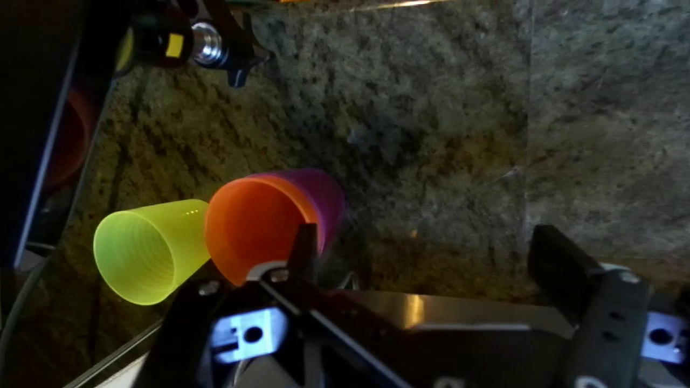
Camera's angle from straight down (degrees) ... 21°
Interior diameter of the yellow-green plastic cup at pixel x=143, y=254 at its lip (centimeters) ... 7 cm
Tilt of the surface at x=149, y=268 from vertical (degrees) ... 8°
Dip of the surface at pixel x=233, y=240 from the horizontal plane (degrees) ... 79°
